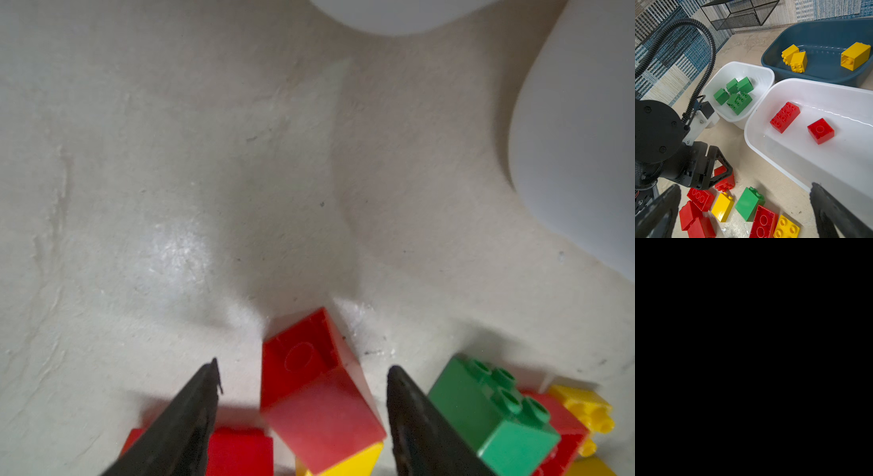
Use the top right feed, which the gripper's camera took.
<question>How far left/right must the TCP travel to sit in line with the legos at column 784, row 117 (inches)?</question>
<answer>3.5 in right or so.</answer>
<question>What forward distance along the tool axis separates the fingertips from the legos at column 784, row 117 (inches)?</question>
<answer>I'd say 8.0 in.</answer>
